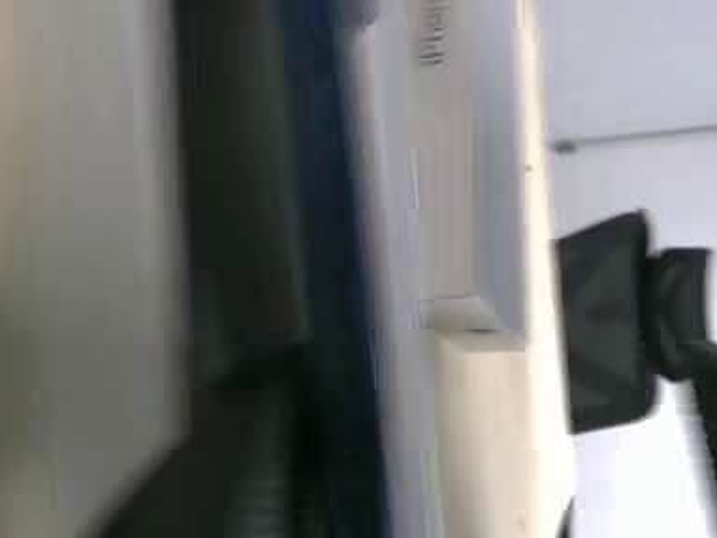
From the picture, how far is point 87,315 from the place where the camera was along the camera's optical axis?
0.340 feet

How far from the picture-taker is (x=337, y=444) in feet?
0.267

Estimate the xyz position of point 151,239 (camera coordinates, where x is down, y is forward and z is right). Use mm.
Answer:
(-4, 113, -30)

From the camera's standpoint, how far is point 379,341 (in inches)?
3.13

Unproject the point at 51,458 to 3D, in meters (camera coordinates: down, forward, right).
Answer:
(0.024, 0.096, -0.039)

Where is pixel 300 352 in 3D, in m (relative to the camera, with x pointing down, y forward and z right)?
(0.010, 0.085, -0.006)

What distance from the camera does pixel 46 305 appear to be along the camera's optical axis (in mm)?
100

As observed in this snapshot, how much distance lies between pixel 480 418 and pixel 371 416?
10.47 inches

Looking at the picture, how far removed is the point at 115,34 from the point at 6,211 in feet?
0.108

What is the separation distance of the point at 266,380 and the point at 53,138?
0.048 meters

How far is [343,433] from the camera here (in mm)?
81

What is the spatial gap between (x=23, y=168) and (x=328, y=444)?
0.054m

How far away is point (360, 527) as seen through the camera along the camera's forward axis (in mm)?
83

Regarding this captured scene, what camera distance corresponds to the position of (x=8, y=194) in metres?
0.098

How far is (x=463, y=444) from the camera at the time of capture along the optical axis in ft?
0.992

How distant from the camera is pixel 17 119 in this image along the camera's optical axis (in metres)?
0.100

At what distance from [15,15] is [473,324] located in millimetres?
196
